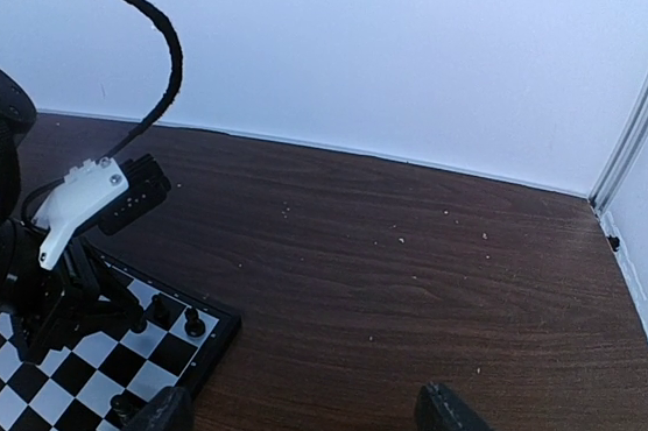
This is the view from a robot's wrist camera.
**Question:** the black pawn at x=195, y=327 or the small black-and-pale-grey checked chessboard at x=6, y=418 closer to fingers
**Answer:** the black pawn

